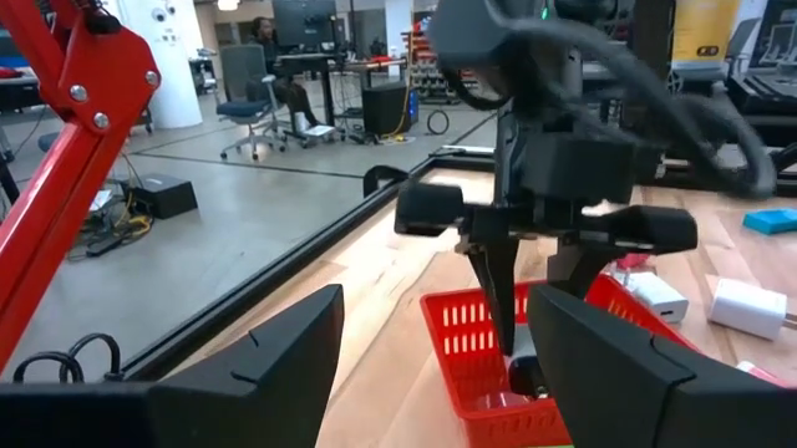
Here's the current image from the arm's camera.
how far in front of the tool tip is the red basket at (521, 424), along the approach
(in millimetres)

About 69 millimetres along the axis.

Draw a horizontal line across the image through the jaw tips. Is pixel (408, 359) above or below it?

Pixel (408, 359) appears below the jaw tips in the image.

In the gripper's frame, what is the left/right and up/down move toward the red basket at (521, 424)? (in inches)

Move 2 inches to the right and 5 inches down.

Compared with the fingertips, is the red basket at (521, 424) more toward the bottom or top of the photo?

The red basket at (521, 424) is closer to the bottom edge than the fingertips.

